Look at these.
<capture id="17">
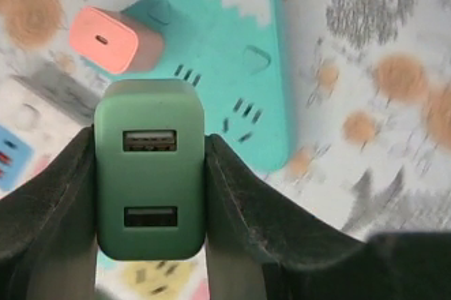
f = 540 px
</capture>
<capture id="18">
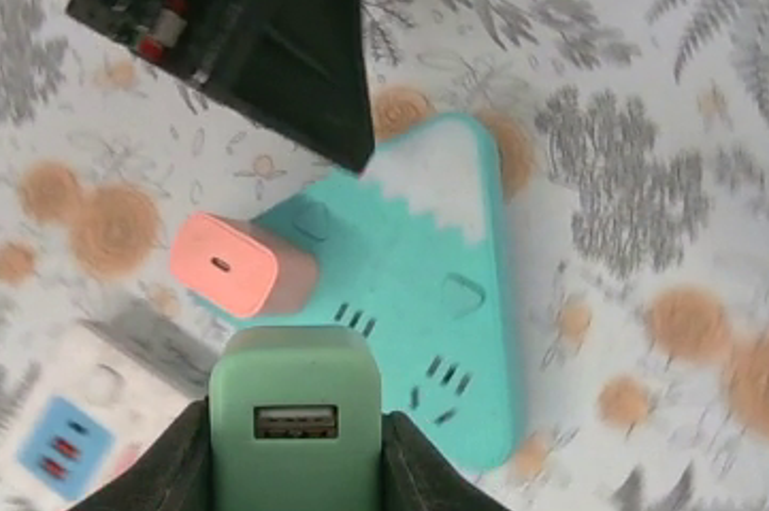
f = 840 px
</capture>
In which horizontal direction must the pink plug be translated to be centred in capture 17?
right

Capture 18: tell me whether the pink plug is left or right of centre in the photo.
left

